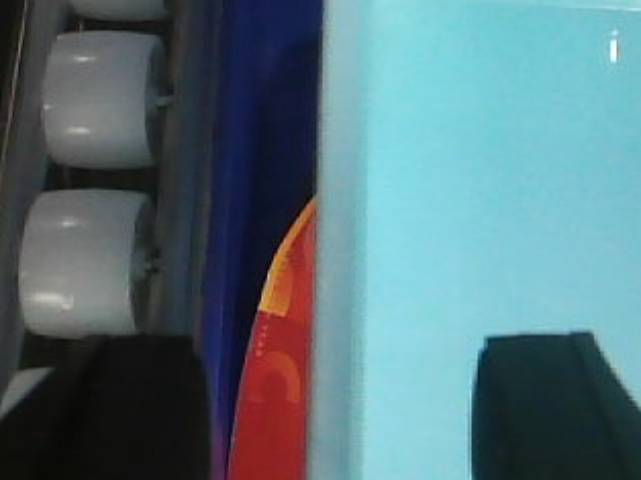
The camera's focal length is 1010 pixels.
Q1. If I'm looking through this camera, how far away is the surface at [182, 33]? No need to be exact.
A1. 25cm

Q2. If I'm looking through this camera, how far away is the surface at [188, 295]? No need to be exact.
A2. 25cm

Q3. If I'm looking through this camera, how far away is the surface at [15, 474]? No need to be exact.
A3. 8cm

